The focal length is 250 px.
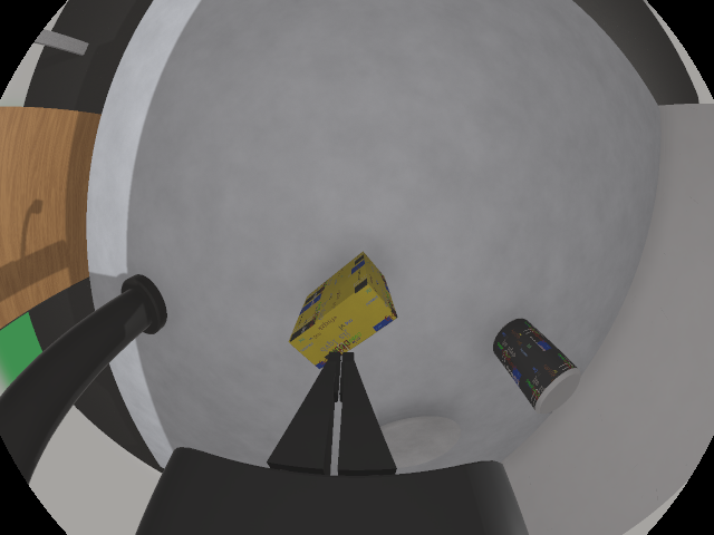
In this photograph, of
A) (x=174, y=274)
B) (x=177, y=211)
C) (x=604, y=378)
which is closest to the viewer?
(x=177, y=211)

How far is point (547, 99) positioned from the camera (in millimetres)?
188

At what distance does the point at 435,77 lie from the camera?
0.627 ft

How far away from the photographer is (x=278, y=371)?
0.298 meters

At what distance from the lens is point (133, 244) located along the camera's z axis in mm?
240

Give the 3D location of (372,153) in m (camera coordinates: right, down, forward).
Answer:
(0.014, -0.110, 0.218)

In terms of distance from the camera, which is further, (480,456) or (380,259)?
(480,456)

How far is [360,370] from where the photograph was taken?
29.7 centimetres

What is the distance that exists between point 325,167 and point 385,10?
20.6cm

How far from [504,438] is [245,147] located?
690mm

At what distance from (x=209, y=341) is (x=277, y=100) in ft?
1.014

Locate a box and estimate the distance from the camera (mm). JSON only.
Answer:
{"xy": [344, 311], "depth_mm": 171}

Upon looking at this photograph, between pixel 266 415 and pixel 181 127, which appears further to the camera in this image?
pixel 266 415

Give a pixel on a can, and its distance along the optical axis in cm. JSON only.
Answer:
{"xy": [536, 366], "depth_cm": 19.8}

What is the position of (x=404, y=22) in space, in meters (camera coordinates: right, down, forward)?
(0.052, -0.266, 0.168)

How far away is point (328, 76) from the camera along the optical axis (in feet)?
0.629

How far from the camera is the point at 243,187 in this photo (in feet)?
0.741

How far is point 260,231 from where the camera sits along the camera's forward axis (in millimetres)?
241

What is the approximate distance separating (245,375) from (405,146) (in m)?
0.351
